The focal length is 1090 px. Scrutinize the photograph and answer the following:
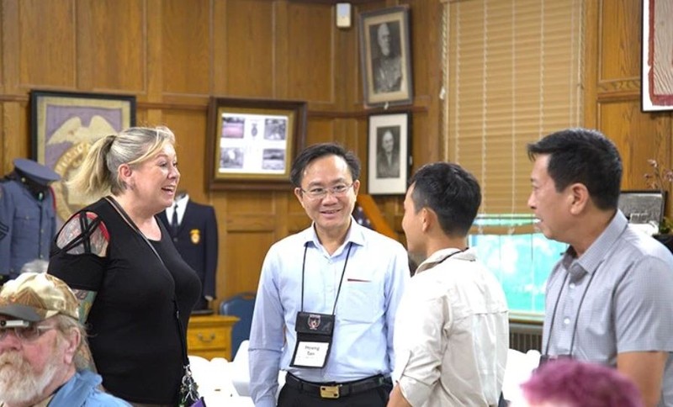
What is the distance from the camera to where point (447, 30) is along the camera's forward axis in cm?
857

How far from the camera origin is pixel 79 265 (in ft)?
10.9

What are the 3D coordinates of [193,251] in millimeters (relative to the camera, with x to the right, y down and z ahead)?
(-1092, 364, 8383)

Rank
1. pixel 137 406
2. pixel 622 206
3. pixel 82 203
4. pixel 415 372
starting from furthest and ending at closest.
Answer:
1. pixel 82 203
2. pixel 622 206
3. pixel 137 406
4. pixel 415 372

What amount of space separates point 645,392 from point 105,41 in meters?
6.84

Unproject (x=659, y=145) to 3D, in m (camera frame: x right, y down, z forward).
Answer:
(2.11, -0.38, 7.15)

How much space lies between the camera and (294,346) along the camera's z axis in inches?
145

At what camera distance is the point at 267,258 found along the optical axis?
12.6ft

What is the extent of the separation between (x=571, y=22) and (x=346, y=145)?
2407 mm

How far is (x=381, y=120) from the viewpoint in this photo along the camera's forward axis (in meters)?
9.02

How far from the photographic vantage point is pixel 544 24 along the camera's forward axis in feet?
26.0

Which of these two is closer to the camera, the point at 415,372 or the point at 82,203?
the point at 415,372

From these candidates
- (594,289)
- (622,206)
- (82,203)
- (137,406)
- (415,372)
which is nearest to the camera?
(594,289)

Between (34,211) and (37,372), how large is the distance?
510 centimetres

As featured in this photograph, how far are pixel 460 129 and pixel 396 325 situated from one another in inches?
222

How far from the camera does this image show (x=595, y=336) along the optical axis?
2.38 m

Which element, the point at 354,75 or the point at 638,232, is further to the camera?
the point at 354,75

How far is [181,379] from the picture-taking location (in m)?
3.53

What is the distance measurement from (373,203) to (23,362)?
5.90m

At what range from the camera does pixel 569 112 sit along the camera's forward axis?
7781 millimetres

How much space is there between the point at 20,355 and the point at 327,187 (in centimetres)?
126

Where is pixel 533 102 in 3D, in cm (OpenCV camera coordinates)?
(144, -74, 800)

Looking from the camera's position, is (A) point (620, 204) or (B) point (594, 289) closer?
(B) point (594, 289)
